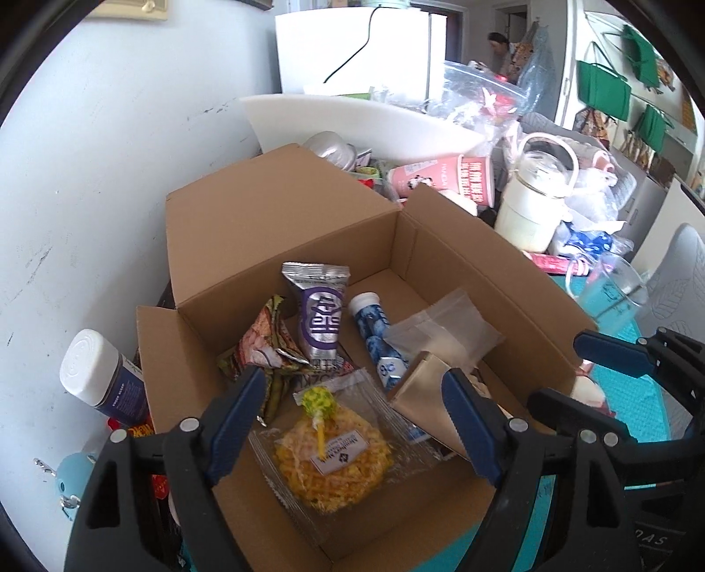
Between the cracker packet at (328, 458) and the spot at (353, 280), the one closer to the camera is the cracker packet at (328, 458).
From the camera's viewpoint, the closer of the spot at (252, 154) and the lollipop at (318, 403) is the lollipop at (318, 403).
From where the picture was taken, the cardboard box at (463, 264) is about 22.5 centimeters away.
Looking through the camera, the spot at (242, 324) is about 24.5 centimeters away.
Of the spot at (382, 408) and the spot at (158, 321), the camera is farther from the spot at (382, 408).
